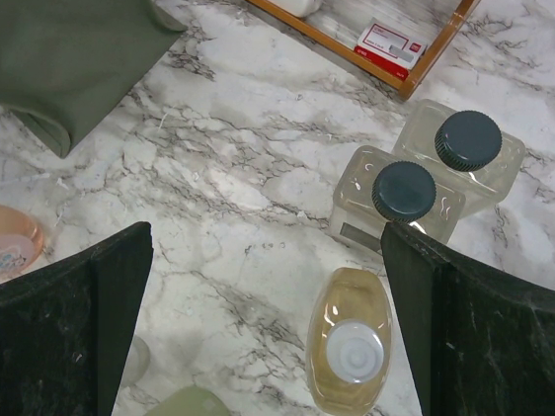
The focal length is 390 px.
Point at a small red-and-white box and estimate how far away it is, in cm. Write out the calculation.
Position in the image: (394, 50)
Edge pixels: (364, 32), (416, 62)
Apparent size = sqrt((416 - 364)^2 + (62 - 32)^2) = 60 px
Real size ≈ 6.7 cm
Depth = focal length * real size / apparent size = 390 * 6.7 / 60 = 43.5 cm
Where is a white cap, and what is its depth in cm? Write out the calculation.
Position in the image: (355, 349)
Edge pixels: (326, 351), (383, 351)
Apparent size = 383 - 326 = 57 px
Real size ≈ 2.9 cm
Depth = focal length * real size / apparent size = 390 * 2.9 / 57 = 19.8 cm
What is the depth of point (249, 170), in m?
0.423
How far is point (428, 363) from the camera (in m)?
0.106
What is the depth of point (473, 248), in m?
0.382
